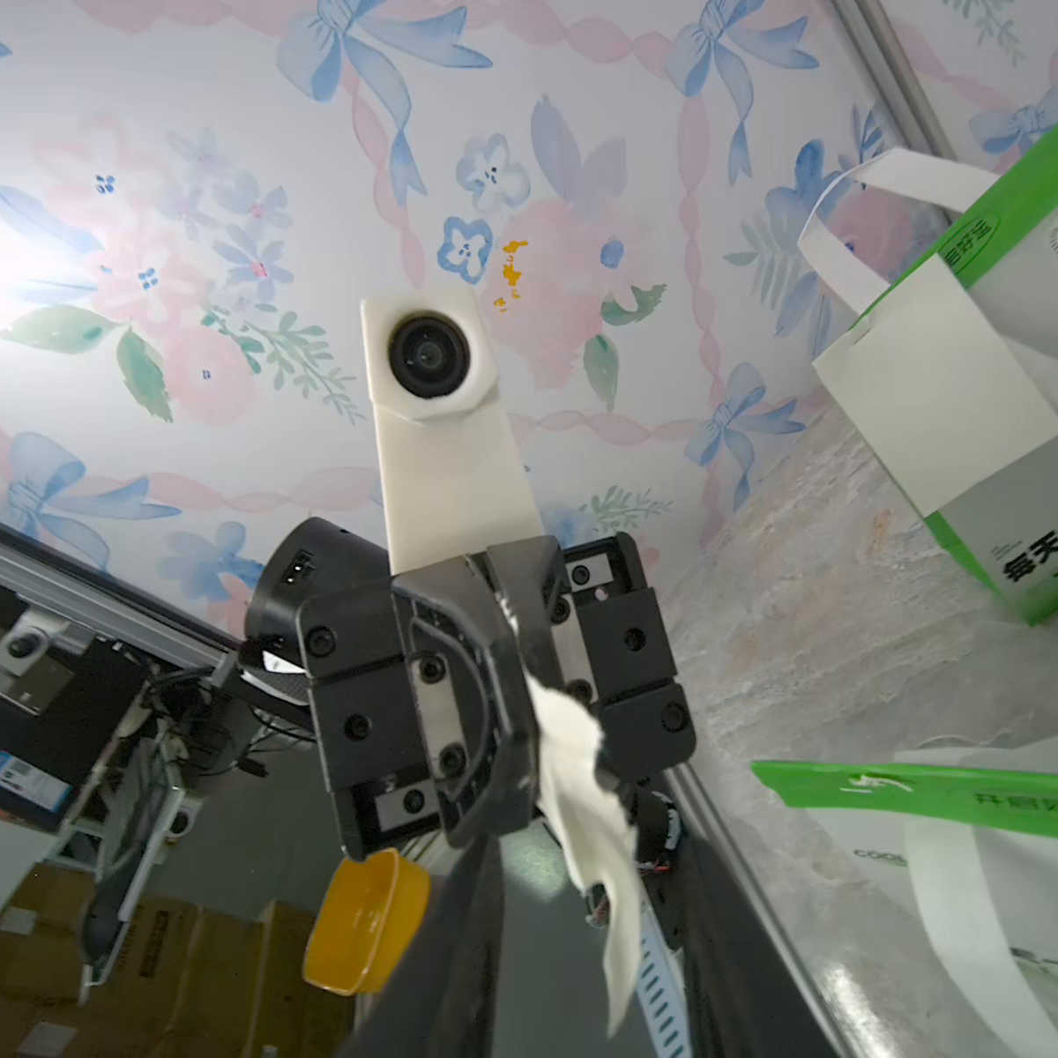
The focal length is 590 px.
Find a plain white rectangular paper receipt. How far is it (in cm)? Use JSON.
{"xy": [926, 380], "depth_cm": 37.1}
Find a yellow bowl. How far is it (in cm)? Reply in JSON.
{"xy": [361, 883], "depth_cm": 91.9}
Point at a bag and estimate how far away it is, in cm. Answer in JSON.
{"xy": [1038, 398], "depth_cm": 35.6}
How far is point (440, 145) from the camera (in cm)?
59.2
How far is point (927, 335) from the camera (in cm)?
36.4
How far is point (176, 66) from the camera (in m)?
0.513
